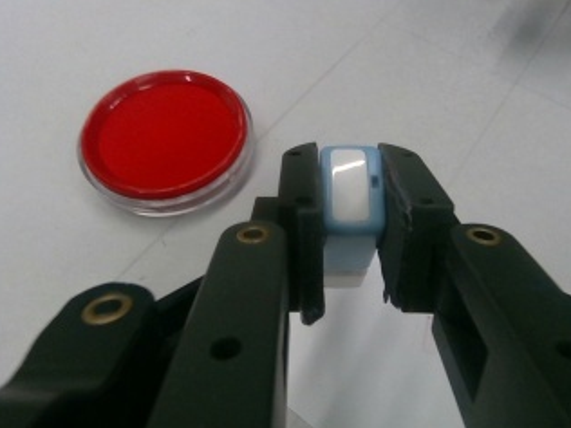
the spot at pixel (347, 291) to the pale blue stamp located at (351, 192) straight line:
3 in.
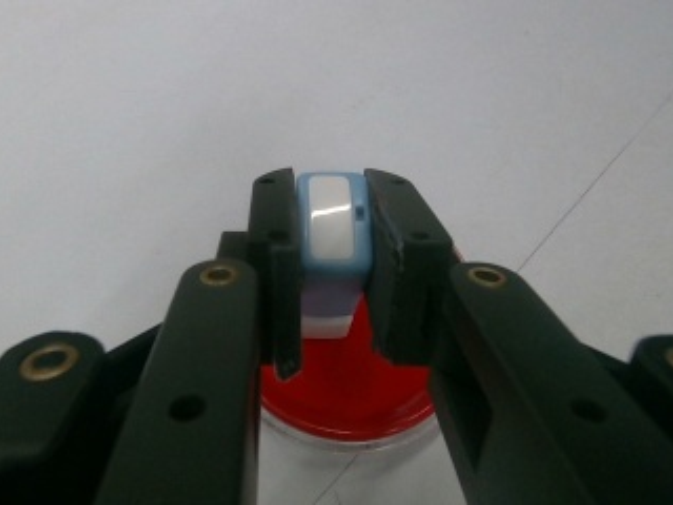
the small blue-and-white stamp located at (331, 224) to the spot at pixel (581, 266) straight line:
4 in.
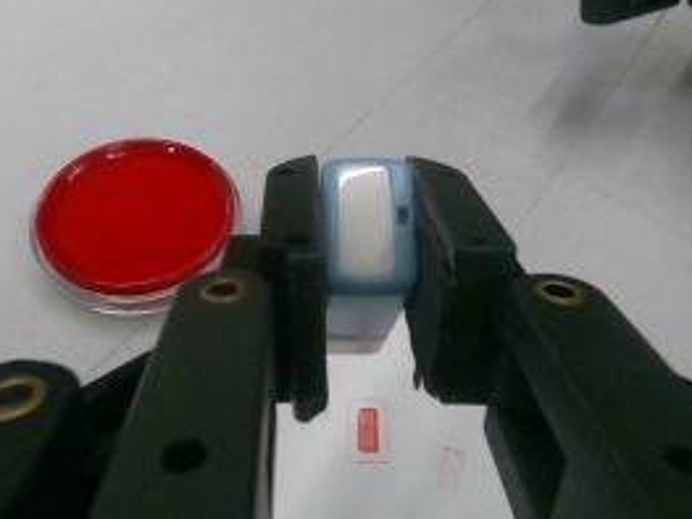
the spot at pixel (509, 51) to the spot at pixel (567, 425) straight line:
12 in.
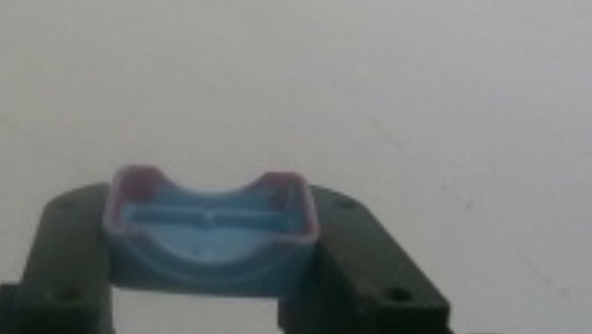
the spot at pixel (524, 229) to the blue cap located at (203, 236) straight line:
7 in.
